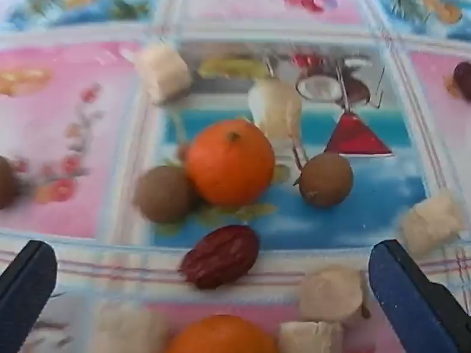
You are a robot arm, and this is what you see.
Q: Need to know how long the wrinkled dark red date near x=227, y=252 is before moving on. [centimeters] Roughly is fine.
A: about 3 centimeters
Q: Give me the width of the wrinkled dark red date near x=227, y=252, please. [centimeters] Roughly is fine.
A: about 2 centimeters
